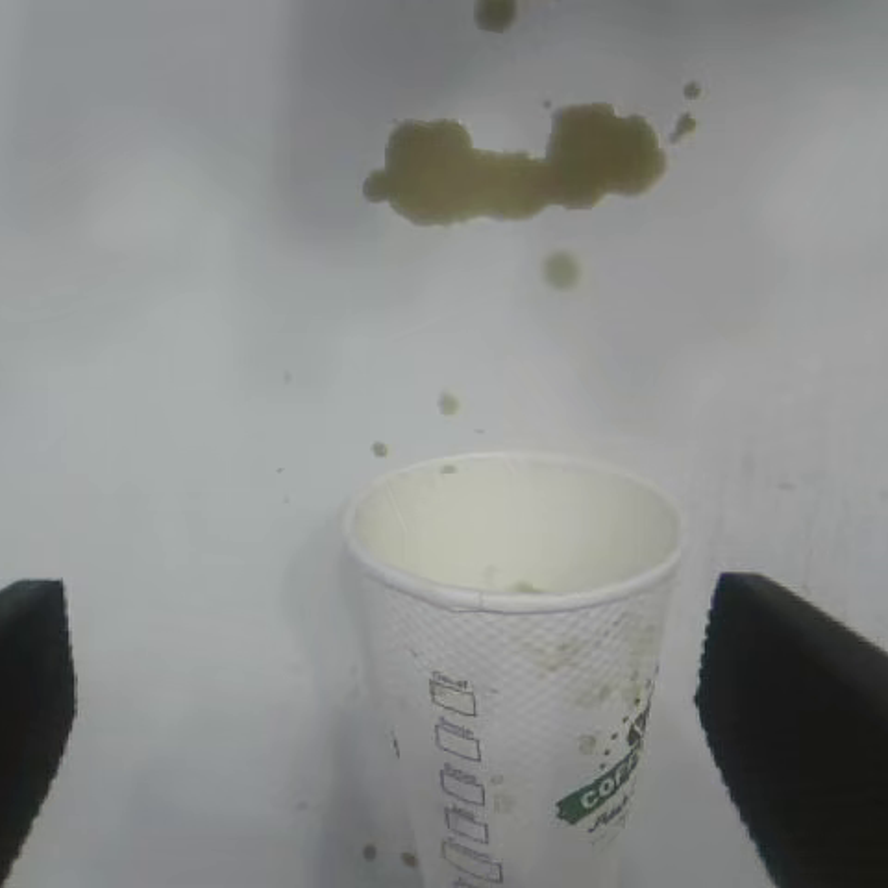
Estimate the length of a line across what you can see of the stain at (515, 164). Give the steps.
Real size ≈ 8.3 cm
Edges: (367, 179), (664, 150)
Size in the image = √((664 − 367)² + (179 − 150)²) = 298 px
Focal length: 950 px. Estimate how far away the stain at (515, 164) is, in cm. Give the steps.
Distance from the camera = focal length × real size / size in the image = 950 × 8.3 / 298 = 26.5 cm
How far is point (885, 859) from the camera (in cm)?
8.6
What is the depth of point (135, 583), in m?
0.34
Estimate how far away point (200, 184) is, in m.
0.30
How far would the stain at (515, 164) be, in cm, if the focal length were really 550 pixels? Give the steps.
Distance from the camera = focal length × real size / size in the image = 550 × 8.3 / 298 = 15.3 cm
